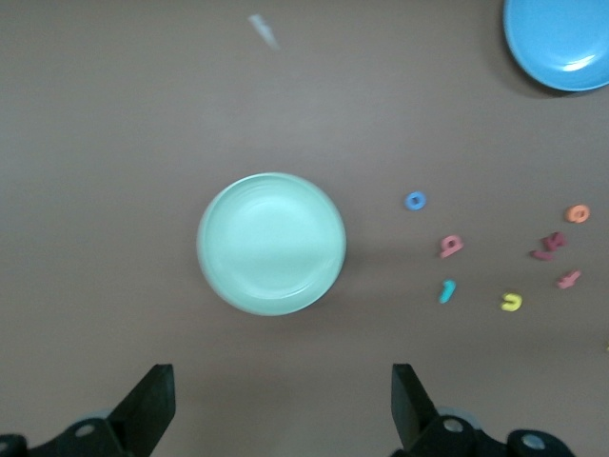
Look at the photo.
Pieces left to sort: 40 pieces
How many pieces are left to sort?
There are 40 pieces left to sort.

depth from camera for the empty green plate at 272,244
52.4 cm.

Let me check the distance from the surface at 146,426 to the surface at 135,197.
45.5 cm.

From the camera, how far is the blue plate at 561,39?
48.7 cm.

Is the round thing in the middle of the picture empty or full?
It is empty.

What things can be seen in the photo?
There is a mint green plate, part of a blue dish, several small colorful letter-like pieces and two black gripper fingers on a grey surface.

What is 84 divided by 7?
84 divided by 7 is 12.

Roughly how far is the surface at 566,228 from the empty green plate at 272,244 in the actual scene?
42.5 cm.

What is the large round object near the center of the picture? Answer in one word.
Plate

